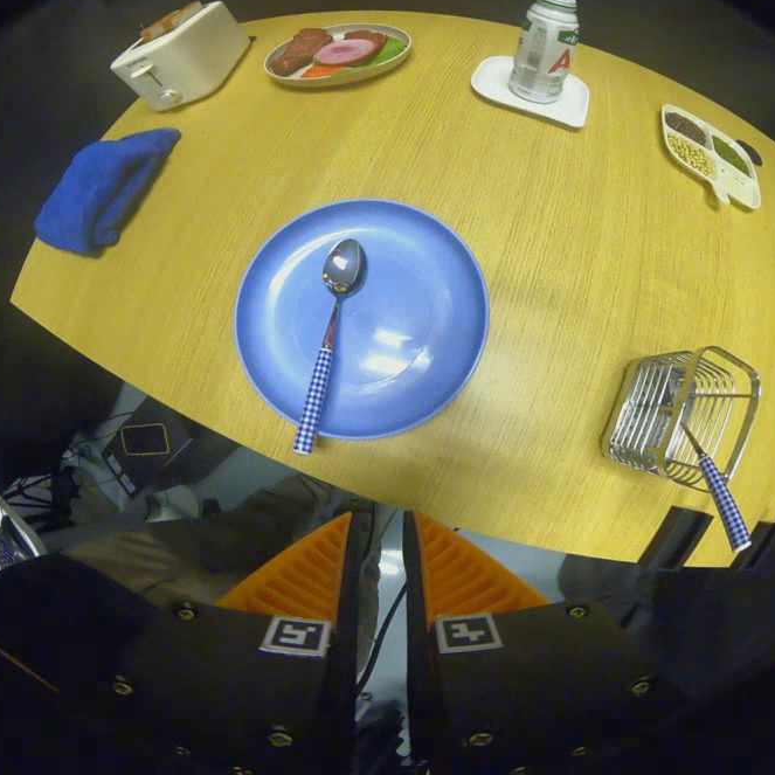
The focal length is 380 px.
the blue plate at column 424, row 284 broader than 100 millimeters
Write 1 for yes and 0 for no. 1
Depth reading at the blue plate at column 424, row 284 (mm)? Roughly 301 millimeters
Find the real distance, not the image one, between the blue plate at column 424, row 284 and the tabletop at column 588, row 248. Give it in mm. Roughly 158 millimeters
